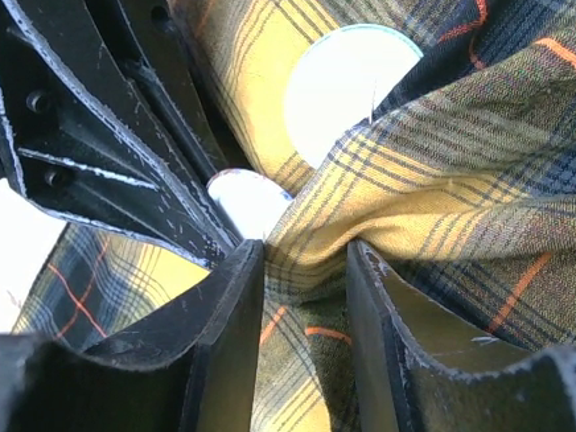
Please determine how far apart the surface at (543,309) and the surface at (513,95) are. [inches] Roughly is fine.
About 2 inches apart.
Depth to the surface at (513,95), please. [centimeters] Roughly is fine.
I'd say 12 centimeters.
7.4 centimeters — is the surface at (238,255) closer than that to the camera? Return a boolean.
false
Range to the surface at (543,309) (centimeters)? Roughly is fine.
Maybe 12 centimeters.
